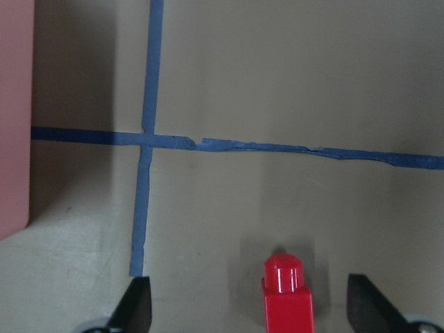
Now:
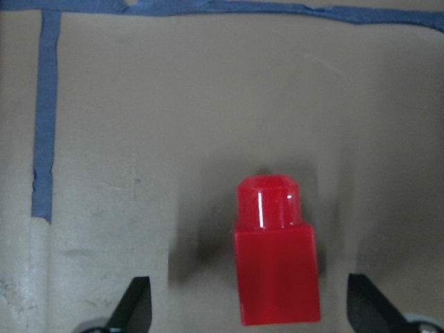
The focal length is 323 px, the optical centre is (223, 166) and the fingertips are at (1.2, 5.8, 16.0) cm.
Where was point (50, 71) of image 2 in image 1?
[145, 184]
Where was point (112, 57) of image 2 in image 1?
[184, 176]
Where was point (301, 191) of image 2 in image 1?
[303, 265]
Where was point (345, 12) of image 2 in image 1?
[331, 151]
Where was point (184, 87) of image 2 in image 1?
[229, 196]
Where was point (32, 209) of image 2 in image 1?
[129, 271]
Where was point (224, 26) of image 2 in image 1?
[255, 159]
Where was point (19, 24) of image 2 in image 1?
[125, 154]
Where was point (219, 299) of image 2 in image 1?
[251, 332]
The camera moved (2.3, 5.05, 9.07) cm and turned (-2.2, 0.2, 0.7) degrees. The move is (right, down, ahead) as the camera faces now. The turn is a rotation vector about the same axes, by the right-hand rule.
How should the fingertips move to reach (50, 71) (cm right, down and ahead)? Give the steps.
In image 1: (145, 184)
Lens distortion: small
With the camera's turn undone = (145, 184) rotated by (2.2, -0.2, -0.7) degrees = (144, 173)
Shift in y = 173 − 71 = 102 px
Pixels from centre = 173 − 166 = 7 px
Depth = (focal length × move down − pixels from centre × move ahead) ÷ shift = (323 × 5.05 − 7 × 9.07) ÷ 102 = (1631.15 − 63.49) ÷ 102 = 1567.66 ÷ 102 = 15.4 cm
Right of the camera = (x − centre x) × depth ÷ focal length = (50 − 223) × 15.4 ÷ 323 = -8.2 cm
Down from the camera = (y − centre y) × depth ÷ focal length = (71 − 166) × 15.4 ÷ 323 = -4.5 cm
Offset = (right, down, depth) − fingertips = (-8.2, -4.5, 15.4) − (1.2, 5.8, 16.0) = (-9.4, -10.3, -0.6) cm
If I closed now, would that point be between the fingertips? no
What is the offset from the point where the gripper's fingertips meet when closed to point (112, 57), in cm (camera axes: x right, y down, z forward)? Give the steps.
In image 1: (184, 176)
Lens distortion: small
With the camera's turn undone = (184, 176) rotated by (2.2, -0.2, -0.7) degrees = (183, 164)
Shift in y = 164 − 57 = 107 px
Pixels from centre = 164 − 166 = -2 px
Depth = (focal length × move down − pixels from centre × move ahead) ÷ shift = (323 × 5.05 − (-2) × 9.07) ÷ 107 = (1631.15 − (-18.14)) ÷ 107 = 1649.29 ÷ 107 = 15.4 cm
Right of the camera = (x − centre x) × depth ÷ focal length = (112 − 223) × 15.4 ÷ 323 = -5.3 cm
Down from the camera = (y − centre y) × depth ÷ focal length = (57 − 166) × 15.4 ÷ 323 = -5.2 cm
Offset = (right, down, depth) − fingertips = (-5.3, -5.2, 15.4) − (1.2, 5.8, 16.0) = (-6.5, -11.0, -0.6) cm
If I closed now, would that point be between the fingertips? no
